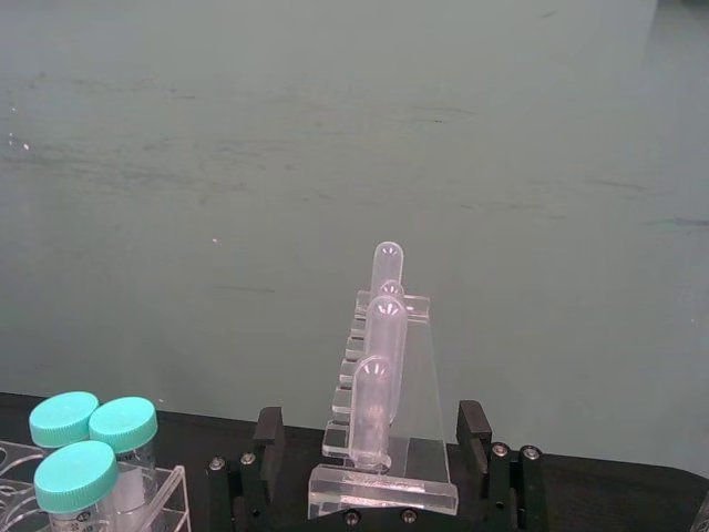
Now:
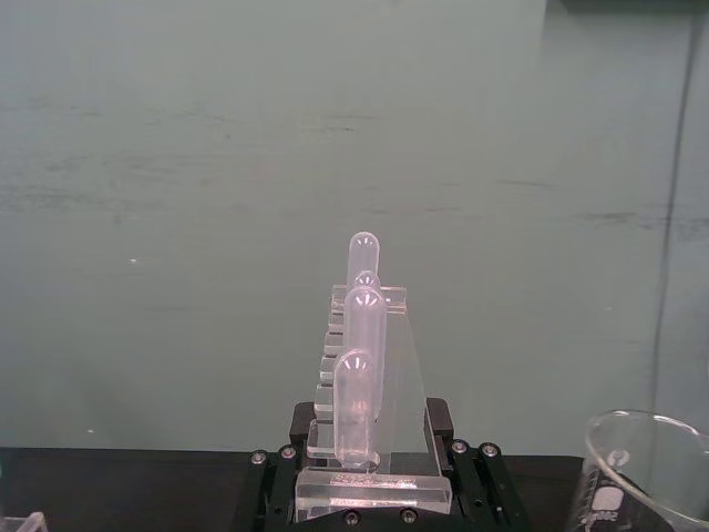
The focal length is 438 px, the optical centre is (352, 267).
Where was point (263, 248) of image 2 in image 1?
[340, 236]
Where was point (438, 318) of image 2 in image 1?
[509, 317]
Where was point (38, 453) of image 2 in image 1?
hidden
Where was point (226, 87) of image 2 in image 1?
[320, 74]
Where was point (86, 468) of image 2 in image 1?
[194, 432]
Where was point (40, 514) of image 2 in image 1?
[182, 468]
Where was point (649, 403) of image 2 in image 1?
out of view
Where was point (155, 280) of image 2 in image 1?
[234, 261]
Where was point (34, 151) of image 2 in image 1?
[133, 131]
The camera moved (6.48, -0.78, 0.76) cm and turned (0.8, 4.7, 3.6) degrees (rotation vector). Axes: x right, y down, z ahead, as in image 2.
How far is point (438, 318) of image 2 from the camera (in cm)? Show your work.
In image 1: (509, 317)
Lens distortion: small
Without the rotation = (509, 317) rotated by (-0.8, -4.7, -3.6) degrees = (473, 313)
Shift in x = 473 - 438 = 35 px
Pixels from centre = 473 - 352 = 121 px
Depth = (focal length * move right - pixels from centre * move ahead) / shift = (438 * 6.48 - 121 * 0.76) / 35 = (2838.24 - 91.96) / 35 = 2746.28 / 35 = 78.5 cm
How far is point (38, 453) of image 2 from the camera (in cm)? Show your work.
In image 1: hidden, so can't triangulate
Depth ≈ 40.2 cm
